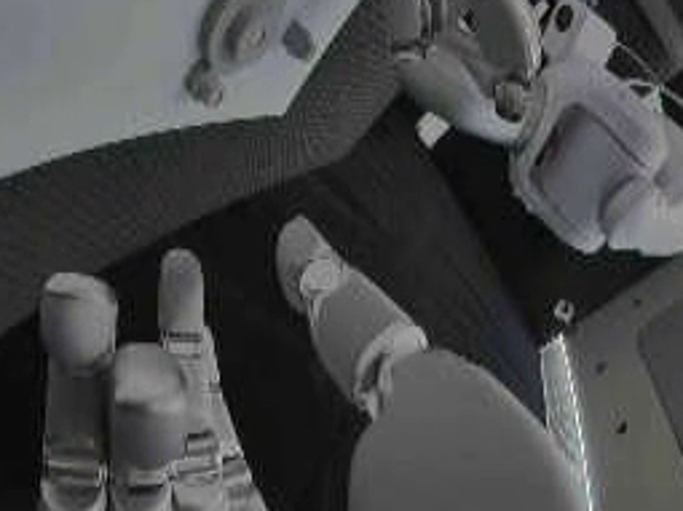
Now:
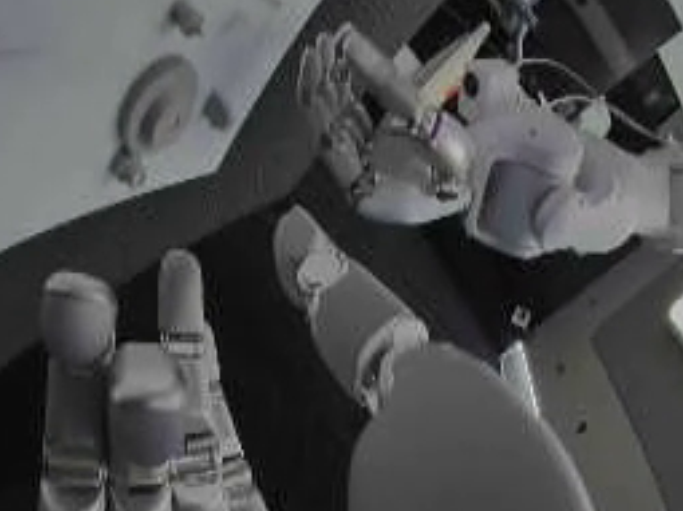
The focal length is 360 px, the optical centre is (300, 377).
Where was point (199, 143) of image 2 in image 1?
[277, 71]
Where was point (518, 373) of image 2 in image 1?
[557, 367]
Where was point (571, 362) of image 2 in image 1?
[613, 361]
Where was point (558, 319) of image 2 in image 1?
[601, 316]
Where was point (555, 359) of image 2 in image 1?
[596, 357]
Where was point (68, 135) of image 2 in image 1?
[147, 29]
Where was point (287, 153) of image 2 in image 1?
[349, 111]
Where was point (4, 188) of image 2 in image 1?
[71, 77]
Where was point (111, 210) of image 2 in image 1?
[178, 135]
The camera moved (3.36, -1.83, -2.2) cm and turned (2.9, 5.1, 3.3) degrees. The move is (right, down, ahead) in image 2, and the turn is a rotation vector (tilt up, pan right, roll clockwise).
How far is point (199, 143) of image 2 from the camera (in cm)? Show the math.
Same point in image 1: (277, 71)
Lens distortion: too large to triangulate
Estimated depth ≈ 29.5 cm
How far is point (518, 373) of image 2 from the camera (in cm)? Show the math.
Same point in image 1: (557, 367)
Lens distortion: too large to triangulate
Estimated depth ≈ 215.6 cm
